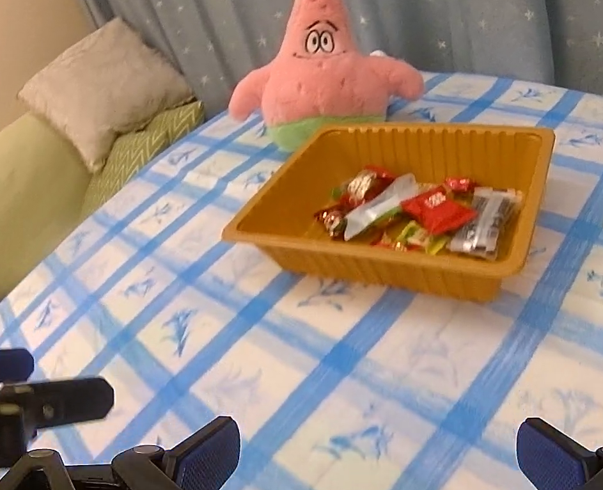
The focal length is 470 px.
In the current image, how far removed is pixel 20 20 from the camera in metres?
1.393

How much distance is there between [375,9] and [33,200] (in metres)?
1.149

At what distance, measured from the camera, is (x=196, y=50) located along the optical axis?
1.365m

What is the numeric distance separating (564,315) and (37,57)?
1.821m

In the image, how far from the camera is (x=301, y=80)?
1.863 ft

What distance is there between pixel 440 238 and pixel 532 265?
0.293 feet

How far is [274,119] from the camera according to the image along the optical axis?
1.998 ft

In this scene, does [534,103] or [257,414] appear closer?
[257,414]

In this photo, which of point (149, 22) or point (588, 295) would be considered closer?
point (588, 295)

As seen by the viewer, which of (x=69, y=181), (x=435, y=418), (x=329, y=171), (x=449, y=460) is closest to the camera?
(x=449, y=460)

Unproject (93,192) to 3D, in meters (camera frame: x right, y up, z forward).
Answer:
(-0.629, 0.172, 1.348)

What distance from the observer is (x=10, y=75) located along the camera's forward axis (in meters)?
1.421

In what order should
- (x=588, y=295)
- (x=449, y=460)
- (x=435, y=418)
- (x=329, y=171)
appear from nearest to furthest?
(x=449, y=460), (x=435, y=418), (x=588, y=295), (x=329, y=171)

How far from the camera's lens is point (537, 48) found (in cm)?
62.8

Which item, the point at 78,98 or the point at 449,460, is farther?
the point at 78,98

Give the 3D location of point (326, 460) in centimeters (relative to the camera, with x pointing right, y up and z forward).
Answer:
(1.5, -15.1, 31.5)

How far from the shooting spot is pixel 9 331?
611 mm

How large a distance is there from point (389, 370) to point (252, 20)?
1016mm

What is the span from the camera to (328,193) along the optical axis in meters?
0.556

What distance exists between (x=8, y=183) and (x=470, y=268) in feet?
4.792

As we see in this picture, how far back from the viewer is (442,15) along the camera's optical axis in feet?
2.675

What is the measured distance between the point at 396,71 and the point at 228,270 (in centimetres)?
32.5

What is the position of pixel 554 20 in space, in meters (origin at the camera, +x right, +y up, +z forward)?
(0.385, 0.380, 0.634)
